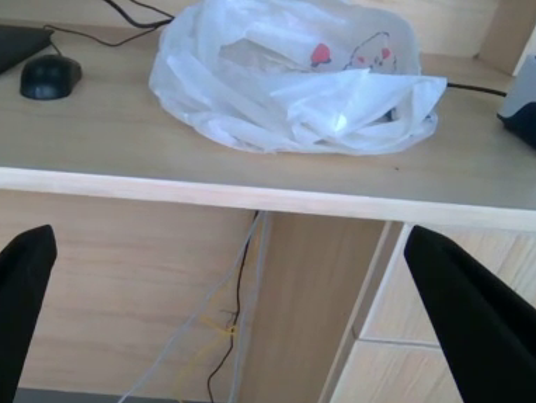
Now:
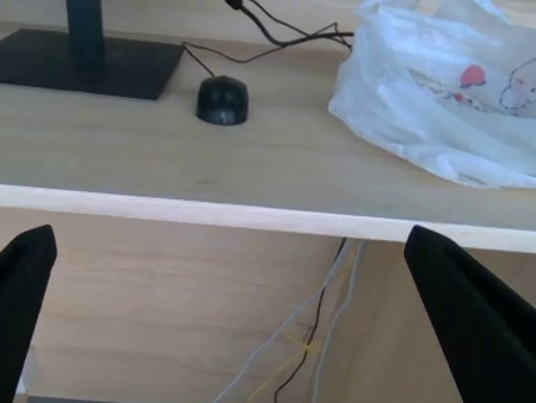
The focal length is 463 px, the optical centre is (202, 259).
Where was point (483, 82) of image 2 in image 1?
[328, 59]
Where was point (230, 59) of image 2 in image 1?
[102, 43]
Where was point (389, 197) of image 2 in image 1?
[150, 159]
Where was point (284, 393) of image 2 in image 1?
[216, 381]
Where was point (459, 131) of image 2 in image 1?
[230, 97]
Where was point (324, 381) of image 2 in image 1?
[247, 366]
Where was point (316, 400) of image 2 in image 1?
[242, 387]
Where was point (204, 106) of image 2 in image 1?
[26, 82]
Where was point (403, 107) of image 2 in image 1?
[188, 76]
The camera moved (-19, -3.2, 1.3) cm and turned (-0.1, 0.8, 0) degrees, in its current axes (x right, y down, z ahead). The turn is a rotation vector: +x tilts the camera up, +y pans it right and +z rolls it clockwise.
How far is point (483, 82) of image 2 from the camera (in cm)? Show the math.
Match in image 1: (328, 59)
Lens distortion: small
Without the rotation = (328, 59) rotated by (0.1, -0.8, 0) degrees = (321, 59)
Parallax in x = 321 - 483 = -162 px
Pixels from centre = 321 - 202 = 119 px
Depth = (focal length · move right - pixels from centre · move ahead) / parallax = (463 · (-19) - 119 · 1.3) / (-162) = (-8797 - 154.7) / (-162) = -8951.7 / (-162) = 55.3 cm
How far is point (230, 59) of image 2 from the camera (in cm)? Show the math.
Match in image 1: (102, 43)
Lens distortion: small
Without the rotation = (102, 43) rotated by (0.1, -0.8, 0) degrees = (95, 41)
Parallax in x = 95 - 230 = -135 px
Pixels from centre = 95 - 202 = -107 px
Depth = (focal length · move right - pixels from centre · move ahead) / parallax = (463 · (-19) - (-107) · 1.3) / (-135) = (-8797 - (-139.1)) / (-135) = -8657.9 / (-135) = 64.1 cm
